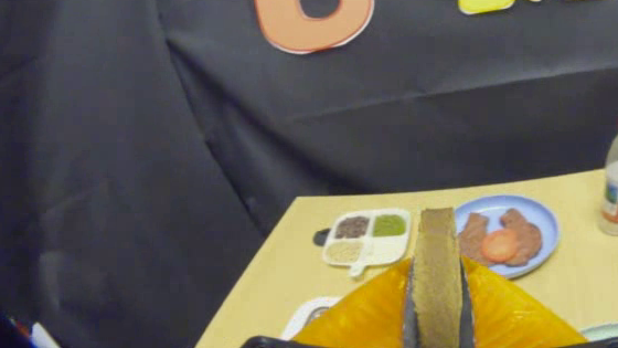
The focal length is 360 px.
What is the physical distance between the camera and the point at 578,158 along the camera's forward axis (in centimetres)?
66.1

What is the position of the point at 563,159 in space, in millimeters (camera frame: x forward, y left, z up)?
(681, -586, 17)

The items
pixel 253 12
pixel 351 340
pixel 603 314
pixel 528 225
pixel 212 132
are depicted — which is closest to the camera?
pixel 351 340

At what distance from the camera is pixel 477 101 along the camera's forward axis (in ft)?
2.282

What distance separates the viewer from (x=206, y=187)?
37.02 inches

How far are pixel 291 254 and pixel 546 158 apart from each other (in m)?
0.628

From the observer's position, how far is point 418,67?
71.1 cm

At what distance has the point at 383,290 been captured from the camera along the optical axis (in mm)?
125

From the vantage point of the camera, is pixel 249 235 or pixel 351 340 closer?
pixel 351 340

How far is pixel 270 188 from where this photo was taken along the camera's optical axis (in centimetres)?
103.6

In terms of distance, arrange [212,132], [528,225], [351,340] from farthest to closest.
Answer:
[212,132]
[528,225]
[351,340]

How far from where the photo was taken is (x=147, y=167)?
80.3 centimetres

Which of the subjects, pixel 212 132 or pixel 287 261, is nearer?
pixel 287 261

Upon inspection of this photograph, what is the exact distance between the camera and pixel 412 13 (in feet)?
2.149

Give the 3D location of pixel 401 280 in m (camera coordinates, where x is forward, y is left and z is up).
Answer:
(0.131, -0.032, -0.048)

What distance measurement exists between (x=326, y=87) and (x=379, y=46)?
16.7 cm

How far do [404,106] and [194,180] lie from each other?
580 mm

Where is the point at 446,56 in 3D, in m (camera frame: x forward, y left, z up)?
(0.675, -0.285, 0.285)

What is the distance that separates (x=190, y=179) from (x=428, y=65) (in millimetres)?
674

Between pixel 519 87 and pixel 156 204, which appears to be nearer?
pixel 519 87

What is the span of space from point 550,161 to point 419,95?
36.7 cm

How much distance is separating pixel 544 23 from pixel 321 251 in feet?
2.315

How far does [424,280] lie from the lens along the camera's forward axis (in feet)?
0.392
